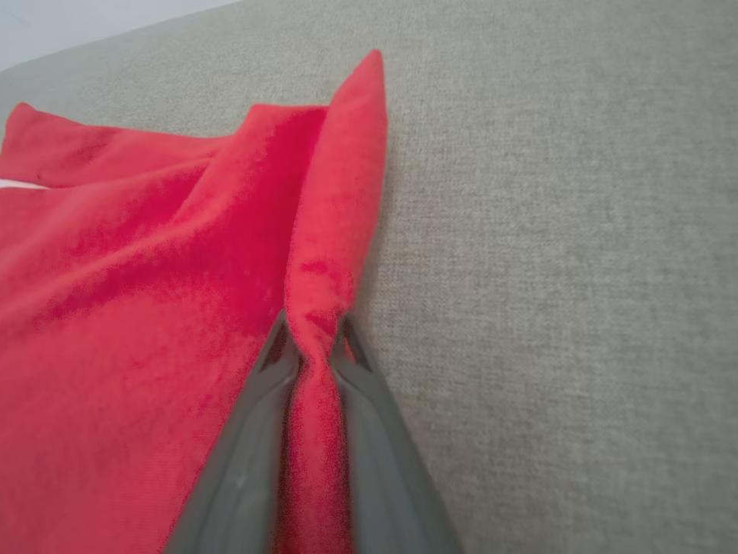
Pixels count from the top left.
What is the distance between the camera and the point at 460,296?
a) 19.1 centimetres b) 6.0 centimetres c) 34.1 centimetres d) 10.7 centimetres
d) 10.7 centimetres
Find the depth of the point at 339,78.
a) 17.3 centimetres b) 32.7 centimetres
a) 17.3 centimetres
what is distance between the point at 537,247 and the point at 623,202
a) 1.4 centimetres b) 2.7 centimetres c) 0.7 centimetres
b) 2.7 centimetres
